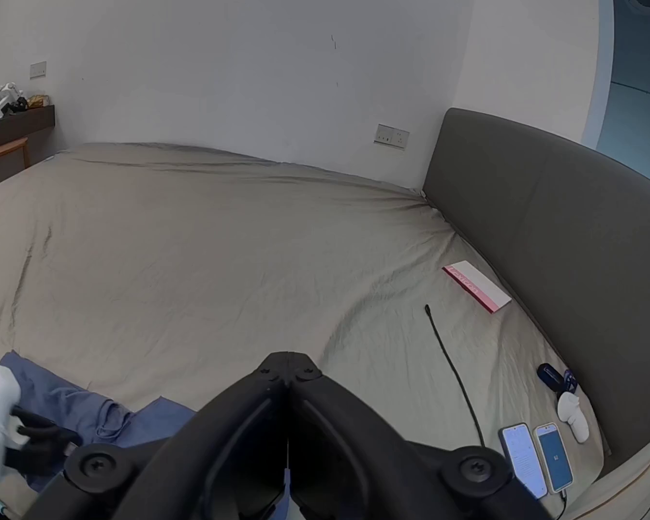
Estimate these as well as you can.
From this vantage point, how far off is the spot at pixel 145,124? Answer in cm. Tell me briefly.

In this image, the depth of the spot at pixel 145,124 is roughly 110.1 cm.

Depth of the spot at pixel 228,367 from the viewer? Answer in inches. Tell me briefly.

The camera is separated from the spot at pixel 228,367 by 15.0 in.

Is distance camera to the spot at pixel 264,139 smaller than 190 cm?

Yes

